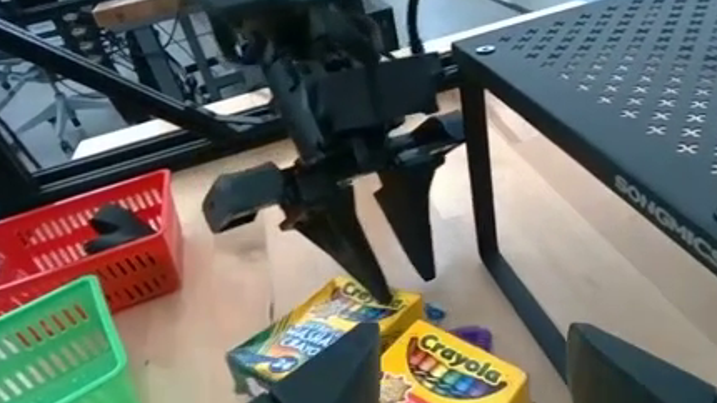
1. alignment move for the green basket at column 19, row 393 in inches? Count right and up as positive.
-11.0, -6.0
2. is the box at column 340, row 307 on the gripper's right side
No.
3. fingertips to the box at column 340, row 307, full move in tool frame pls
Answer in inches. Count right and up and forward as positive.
-2.6, -3.6, 8.0
